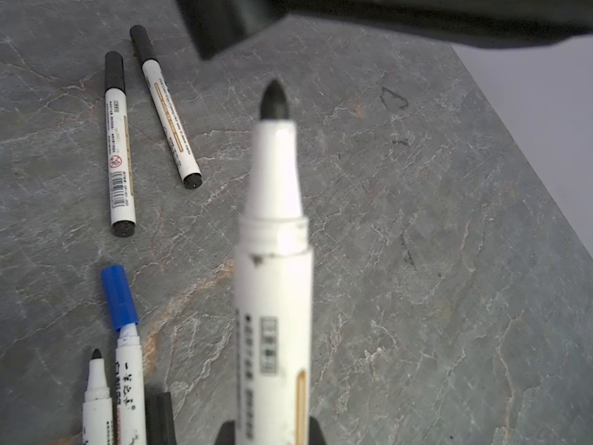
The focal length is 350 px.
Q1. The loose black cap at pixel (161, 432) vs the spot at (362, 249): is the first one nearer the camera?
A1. Yes.

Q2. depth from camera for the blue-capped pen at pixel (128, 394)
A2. 0.169 meters.

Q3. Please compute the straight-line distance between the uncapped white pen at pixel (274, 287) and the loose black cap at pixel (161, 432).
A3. 0.162 meters.

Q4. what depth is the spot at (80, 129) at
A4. 0.229 meters.

